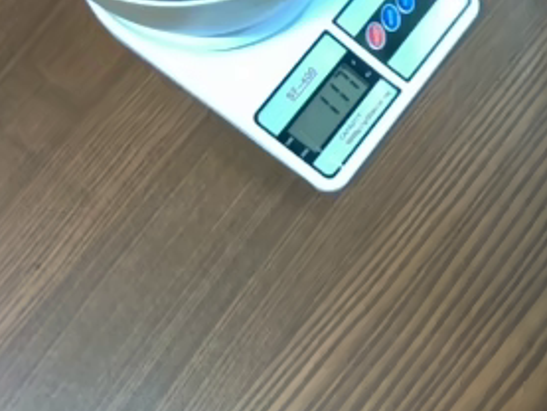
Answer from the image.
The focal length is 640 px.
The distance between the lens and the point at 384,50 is 37 centimetres.
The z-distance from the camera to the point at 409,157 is 37 centimetres.
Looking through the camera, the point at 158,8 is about 29 centimetres away.
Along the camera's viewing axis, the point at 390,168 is 37 centimetres out.
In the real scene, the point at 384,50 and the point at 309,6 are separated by 5 centimetres, point to point.
